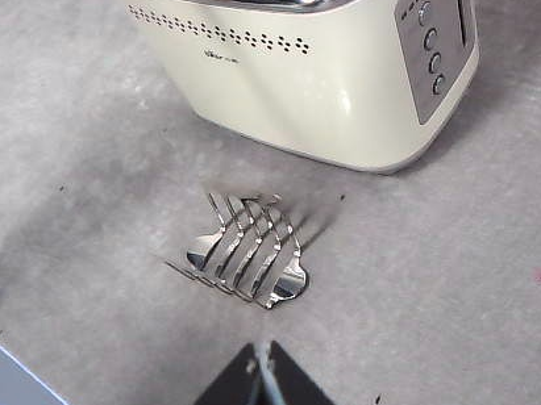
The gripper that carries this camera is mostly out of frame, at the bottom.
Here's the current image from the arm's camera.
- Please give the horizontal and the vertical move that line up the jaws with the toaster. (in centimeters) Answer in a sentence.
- In the plane normal to the approach direction, the tool must move to align with the toaster by 4.3 centimeters to the right and 5.0 centimeters up.
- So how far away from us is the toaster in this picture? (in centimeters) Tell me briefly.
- The toaster lies at roughly 35.2 centimeters from the camera.
